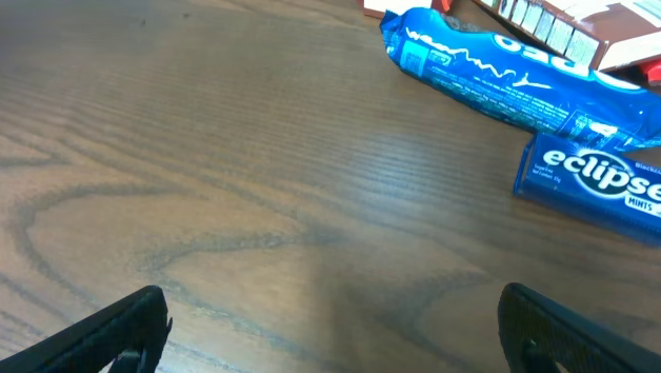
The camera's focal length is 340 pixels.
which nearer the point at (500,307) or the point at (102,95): the point at (500,307)
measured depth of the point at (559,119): 0.199m
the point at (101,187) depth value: 0.218m
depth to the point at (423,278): 0.183m
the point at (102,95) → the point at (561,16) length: 0.323m
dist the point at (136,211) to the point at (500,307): 0.203m
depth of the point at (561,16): 0.213m
